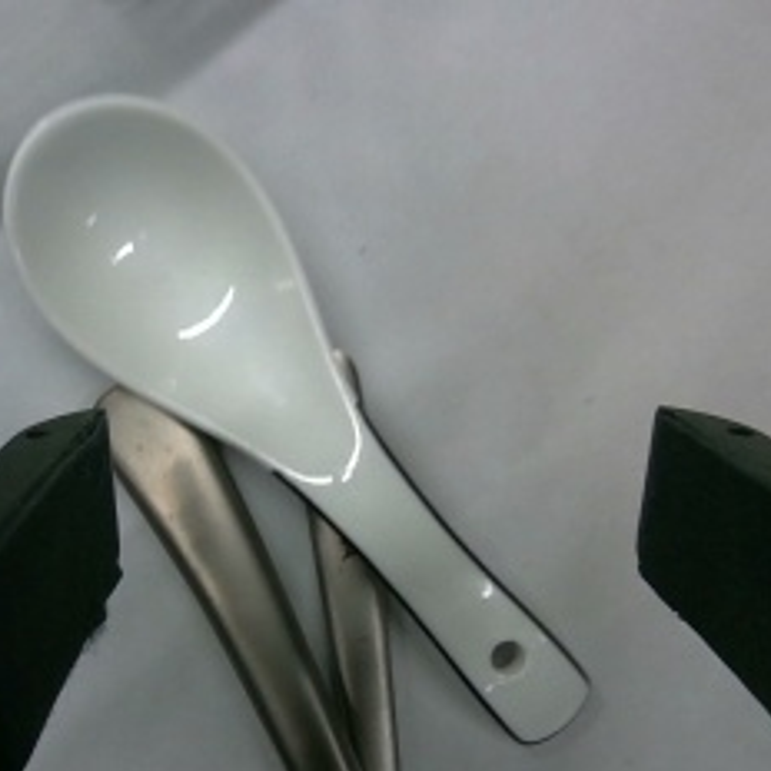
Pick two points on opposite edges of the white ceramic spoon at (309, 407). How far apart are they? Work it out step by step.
Actual span ≈ 13.2 cm
Edge pixels: (32, 130), (586, 685)
Span in pixels = sqrt((586 - 32)^2 + (685 - 130)^2) = 784 px
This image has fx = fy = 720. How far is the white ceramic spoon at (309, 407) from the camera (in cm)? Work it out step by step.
Depth = focal length * actual span / span in pixels = 720 * 13.2 / 784 = 12.1 cm
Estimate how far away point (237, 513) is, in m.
0.13
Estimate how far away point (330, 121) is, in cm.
13.9
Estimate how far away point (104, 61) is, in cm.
14.0
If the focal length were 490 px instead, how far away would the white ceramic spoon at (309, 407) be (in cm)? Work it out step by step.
Depth = focal length * actual span / span in pixels = 490 * 13.2 / 784 = 8.2 cm
